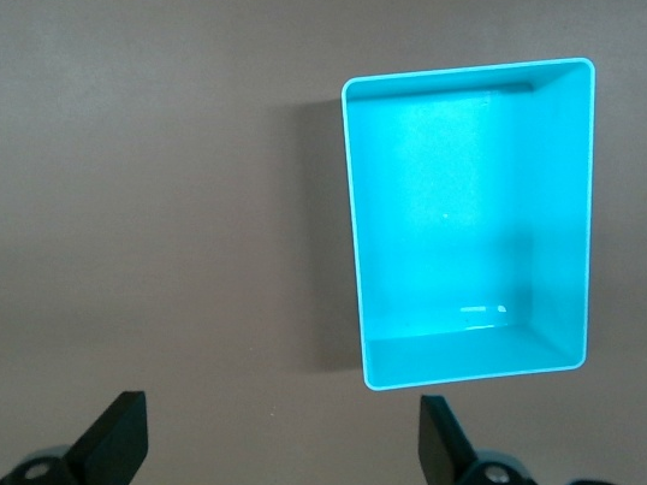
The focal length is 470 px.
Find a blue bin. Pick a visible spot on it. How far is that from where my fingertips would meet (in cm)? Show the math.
Where the fingertips would meet: pixel (287, 403), depth ≈ 16.4 cm
Blue bin: pixel (472, 159), depth ≈ 55.1 cm
Forward = object depth - fingertip depth = 55.1 - 16.4 = 38.7 cm
Right of the fingertips ≈ 19.3 cm
Down from the fingertips ≈ -14.8 cm
Straight-line distance = sqrt(forward^2 + right^2 + down^2) = sqrt(38.7^2 + 19.3^2 + (-14.8)^2) = 45.7 cm
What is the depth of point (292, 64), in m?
0.522
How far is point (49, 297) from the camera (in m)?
0.567
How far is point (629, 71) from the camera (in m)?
0.537
